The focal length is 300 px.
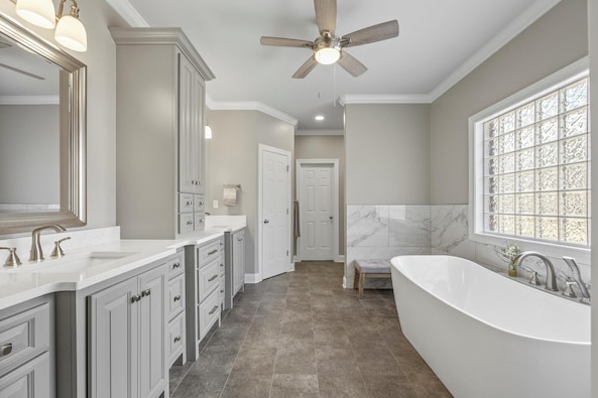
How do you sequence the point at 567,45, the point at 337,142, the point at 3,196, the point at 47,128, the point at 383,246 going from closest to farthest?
the point at 3,196 < the point at 47,128 < the point at 567,45 < the point at 383,246 < the point at 337,142

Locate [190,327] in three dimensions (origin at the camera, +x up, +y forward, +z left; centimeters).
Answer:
(-97, 222, 82)

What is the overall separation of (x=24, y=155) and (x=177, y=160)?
37.2 inches

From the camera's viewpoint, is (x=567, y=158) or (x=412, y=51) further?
(x=412, y=51)

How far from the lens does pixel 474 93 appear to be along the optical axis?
3.18 metres

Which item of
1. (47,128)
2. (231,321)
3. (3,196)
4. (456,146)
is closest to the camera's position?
(3,196)

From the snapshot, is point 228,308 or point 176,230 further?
point 228,308

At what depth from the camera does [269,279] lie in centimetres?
461

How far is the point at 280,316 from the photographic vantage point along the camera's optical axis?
3.10m

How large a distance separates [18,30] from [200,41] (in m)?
1.56

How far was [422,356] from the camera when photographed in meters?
2.08

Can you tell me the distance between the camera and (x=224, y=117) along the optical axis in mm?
4466

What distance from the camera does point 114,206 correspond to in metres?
2.21

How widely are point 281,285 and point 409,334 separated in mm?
2282

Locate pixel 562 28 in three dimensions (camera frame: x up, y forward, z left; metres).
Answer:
(1.17, 2.08, -1.81)

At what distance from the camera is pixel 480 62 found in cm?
305

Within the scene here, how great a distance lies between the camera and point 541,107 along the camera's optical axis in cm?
243

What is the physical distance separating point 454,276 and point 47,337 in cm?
296

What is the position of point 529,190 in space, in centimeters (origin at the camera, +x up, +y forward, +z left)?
(7, 256, -196)

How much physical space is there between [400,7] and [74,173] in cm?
260

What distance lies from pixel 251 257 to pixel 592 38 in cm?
420

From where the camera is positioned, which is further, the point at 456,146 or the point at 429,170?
the point at 429,170

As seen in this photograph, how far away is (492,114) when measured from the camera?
2.90 metres
